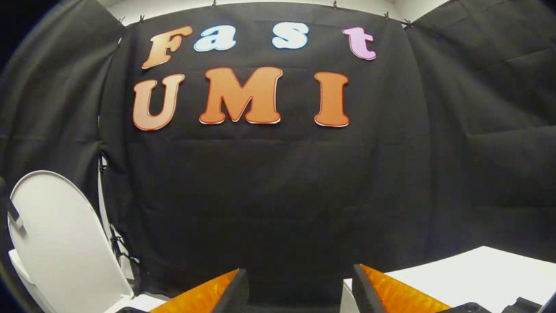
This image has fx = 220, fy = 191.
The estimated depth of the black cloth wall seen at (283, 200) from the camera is 106.2cm.
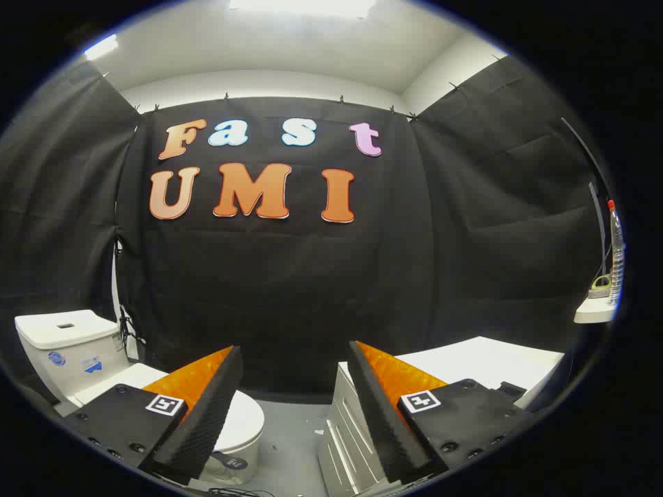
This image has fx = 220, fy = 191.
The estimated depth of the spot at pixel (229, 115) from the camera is 107.0cm.
